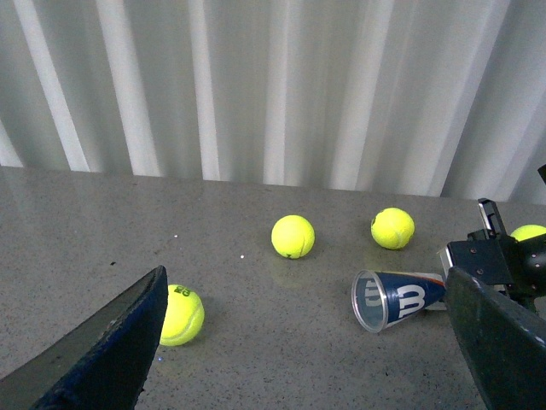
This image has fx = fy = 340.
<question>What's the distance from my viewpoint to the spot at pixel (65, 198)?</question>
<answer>65.0 cm</answer>
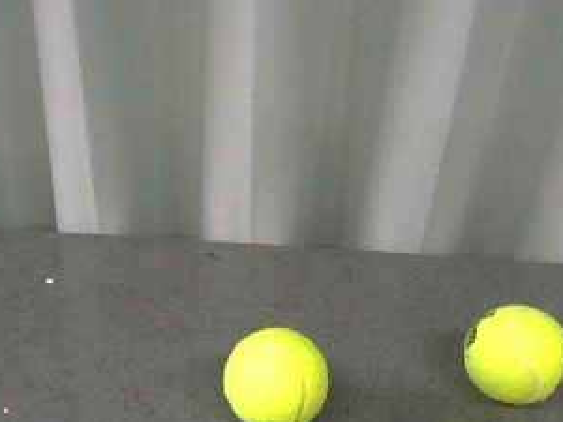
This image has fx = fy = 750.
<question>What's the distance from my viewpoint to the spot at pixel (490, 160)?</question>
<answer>67.5 cm</answer>
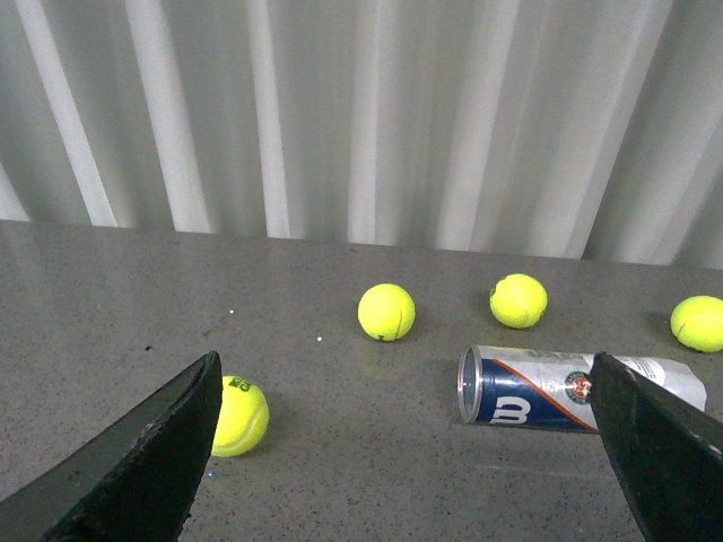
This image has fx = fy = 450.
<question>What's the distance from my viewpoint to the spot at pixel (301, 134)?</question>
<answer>65.8 cm</answer>
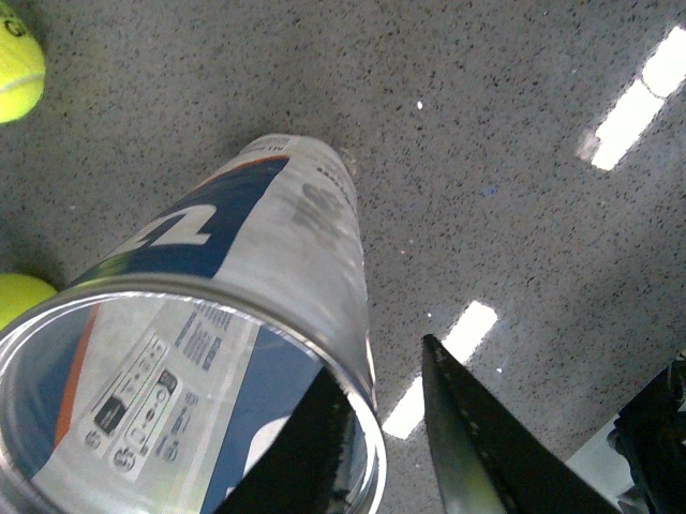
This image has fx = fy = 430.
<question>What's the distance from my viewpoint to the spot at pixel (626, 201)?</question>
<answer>25.9 cm</answer>
